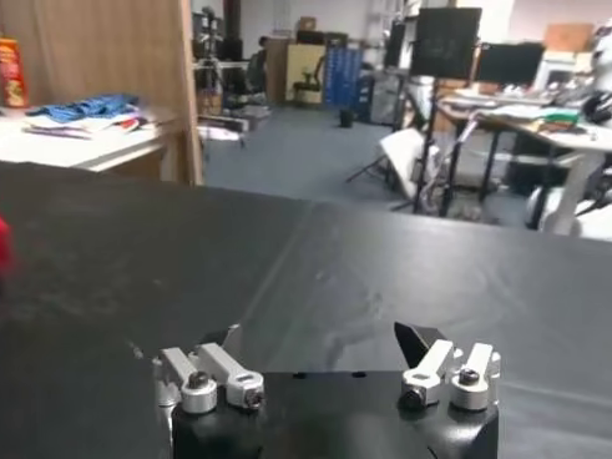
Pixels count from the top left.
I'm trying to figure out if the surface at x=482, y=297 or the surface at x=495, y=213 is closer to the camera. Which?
the surface at x=482, y=297
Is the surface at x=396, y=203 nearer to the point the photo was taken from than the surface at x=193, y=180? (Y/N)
N
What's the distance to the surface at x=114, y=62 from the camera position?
about 1.46 m
